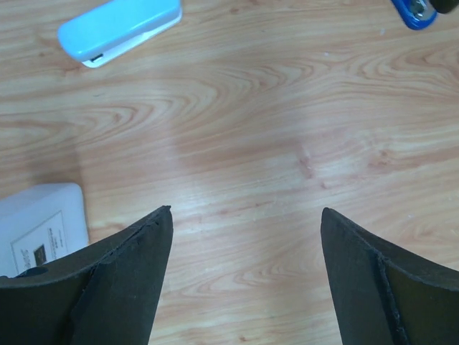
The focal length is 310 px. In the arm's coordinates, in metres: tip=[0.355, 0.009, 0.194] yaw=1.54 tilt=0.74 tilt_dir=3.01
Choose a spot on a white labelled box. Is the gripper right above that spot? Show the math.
White labelled box: pixel (11, 238)
Going straight down, the gripper lands at: (231, 164)
Offset right in the image ≈ -0.149 m
Offset up in the image ≈ -0.034 m
Image right, in the arm's axes = (cos(yaw), sin(yaw)) = (cos(1.54), sin(1.54)) = (0.031, 1.000)
Image up, in the arm's axes = (-sin(yaw), cos(yaw)) = (-1.000, 0.031)
Move = offset right × image right + offset up × image up = -0.149 × (0.031, 1.000) + (-0.034) × (-1.000, 0.031) = (0.029, -0.150) m
Target = tip + move = (0.355, 0.009) + (0.029, -0.150) = (0.384, -0.141) m
Length of the move = √(0.029² + (-0.150)²) = 0.153 m
Lined up (within 0.02 m)? 0.153 ≥ 0.02, so no
